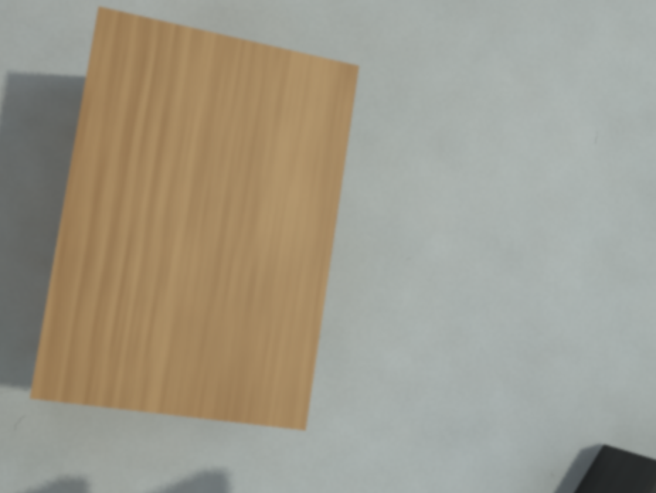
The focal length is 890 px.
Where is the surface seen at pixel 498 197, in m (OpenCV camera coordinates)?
(0.040, -0.012, 0.213)

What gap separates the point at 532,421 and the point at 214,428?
0.249ft

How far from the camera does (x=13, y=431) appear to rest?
0.18 metres

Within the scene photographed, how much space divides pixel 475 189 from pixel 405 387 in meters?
0.05

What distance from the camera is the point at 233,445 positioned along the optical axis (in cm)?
19.2

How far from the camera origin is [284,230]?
14.6 centimetres

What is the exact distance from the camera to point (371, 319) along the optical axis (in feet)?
0.66

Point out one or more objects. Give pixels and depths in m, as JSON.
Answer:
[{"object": "block", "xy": [196, 225], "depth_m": 0.142}]

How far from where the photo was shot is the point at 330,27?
20.2 cm

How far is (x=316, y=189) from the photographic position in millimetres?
148

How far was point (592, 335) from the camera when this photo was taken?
21.8 cm

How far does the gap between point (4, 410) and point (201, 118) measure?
7.9 centimetres

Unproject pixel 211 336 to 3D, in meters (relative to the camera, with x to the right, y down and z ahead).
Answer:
(-0.019, 0.014, 0.142)

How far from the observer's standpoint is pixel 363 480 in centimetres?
20.0
